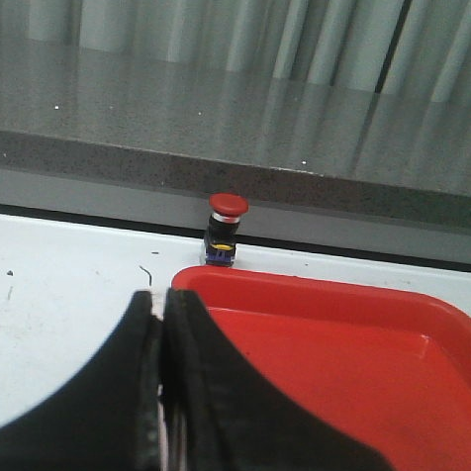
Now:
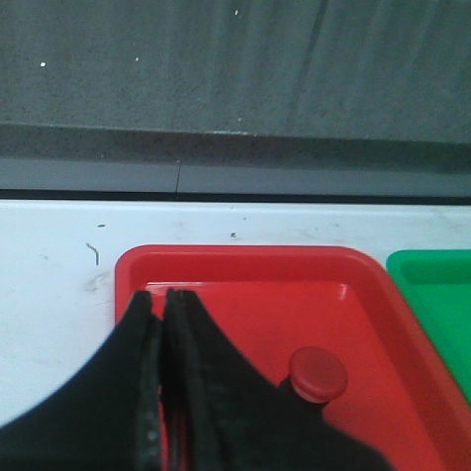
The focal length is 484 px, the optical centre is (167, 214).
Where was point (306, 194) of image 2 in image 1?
[370, 250]
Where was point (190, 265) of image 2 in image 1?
[252, 293]
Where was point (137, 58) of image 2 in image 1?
[199, 113]
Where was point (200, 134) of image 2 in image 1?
[265, 169]
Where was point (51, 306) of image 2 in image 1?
[101, 316]
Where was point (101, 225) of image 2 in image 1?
[155, 252]
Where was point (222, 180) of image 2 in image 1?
[282, 224]
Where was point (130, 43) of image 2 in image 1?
[192, 102]
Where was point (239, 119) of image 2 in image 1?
[304, 162]
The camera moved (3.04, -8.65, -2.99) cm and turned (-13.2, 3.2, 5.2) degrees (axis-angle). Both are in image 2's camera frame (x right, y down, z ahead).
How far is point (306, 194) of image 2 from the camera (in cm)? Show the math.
Match in image 1: (370, 250)
Lens distortion: small
Corrected for the turn = (370, 250) rotated by (13.2, -3.2, -5.2) degrees = (339, 121)
Parallax in y = 121 - 194 = -73 px
Pixels from centre = 121 - 214 = -93 px
Depth = (focal length * move down - pixels from centre * move ahead) / parallax = (484 * (-8.65) - (-93) * (-2.99)) / (-73) = (-4186.6 - 278.07) / (-73) = -4464.67 / (-73) = 61.2 cm
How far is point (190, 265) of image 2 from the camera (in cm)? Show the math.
Match in image 1: (252, 293)
Lens distortion: small
Corrected for the turn = (252, 293) rotated by (13.2, -3.2, -5.2) degrees = (225, 174)
Parallax in y = 174 - 265 = -91 px
Pixels from centre = 174 - 214 = -40 px
Depth = (focal length * move down - pixels from centre * move ahead) / parallax = (484 * (-8.65) - (-40) * (-2.99)) / (-91) = (-4186.6 - 119.6) / (-91) = -4306.2 / (-91) = 47.3 cm
